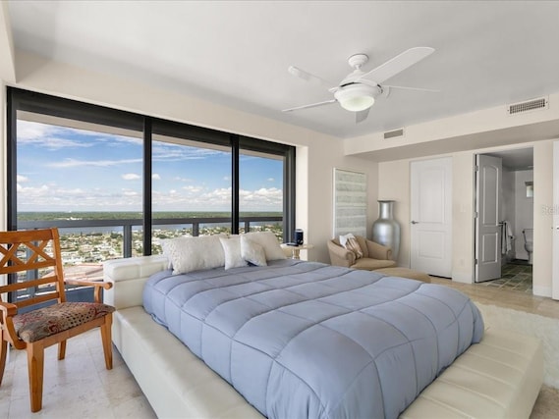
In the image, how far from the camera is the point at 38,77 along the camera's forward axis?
2485mm

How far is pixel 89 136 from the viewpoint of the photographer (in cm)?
337

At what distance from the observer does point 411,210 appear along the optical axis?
572 centimetres

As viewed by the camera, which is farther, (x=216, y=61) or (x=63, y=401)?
(x=216, y=61)

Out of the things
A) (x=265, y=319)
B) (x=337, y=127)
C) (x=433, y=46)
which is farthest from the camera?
(x=337, y=127)

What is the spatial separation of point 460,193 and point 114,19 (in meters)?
5.33

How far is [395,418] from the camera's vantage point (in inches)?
48.1

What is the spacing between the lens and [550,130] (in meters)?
3.70

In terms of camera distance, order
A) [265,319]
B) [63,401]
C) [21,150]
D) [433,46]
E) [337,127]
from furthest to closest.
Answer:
[337,127] > [21,150] > [433,46] > [63,401] > [265,319]

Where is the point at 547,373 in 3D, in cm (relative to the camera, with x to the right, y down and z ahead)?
(202, 124, 222)

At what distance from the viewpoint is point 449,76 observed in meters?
2.86

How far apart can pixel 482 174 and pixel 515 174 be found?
311 centimetres

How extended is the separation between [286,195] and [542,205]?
3717 millimetres

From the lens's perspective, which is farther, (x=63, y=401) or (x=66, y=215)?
(x=66, y=215)

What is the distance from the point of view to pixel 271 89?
3.20 m

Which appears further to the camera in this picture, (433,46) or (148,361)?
(433,46)

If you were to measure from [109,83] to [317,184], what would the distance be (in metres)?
3.18

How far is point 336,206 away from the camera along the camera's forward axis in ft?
16.8

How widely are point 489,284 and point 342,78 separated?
428 centimetres

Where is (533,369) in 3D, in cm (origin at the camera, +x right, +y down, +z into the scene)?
(149, 94, 172)

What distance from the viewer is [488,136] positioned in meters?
4.06

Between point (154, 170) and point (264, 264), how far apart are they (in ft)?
5.92

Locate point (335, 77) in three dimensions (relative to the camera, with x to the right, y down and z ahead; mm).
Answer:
(547, -1300, 2859)
